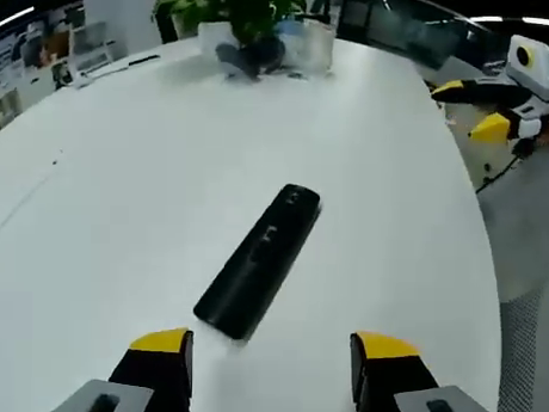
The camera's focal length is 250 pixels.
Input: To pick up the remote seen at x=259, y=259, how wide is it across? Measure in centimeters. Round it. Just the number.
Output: 4
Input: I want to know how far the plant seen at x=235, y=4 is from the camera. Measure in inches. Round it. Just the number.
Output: 17
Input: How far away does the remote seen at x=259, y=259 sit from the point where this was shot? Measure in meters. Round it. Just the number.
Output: 0.19
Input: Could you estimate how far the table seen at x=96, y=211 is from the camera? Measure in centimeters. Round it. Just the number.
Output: 22
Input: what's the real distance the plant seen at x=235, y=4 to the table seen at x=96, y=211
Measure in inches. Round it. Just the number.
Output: 21
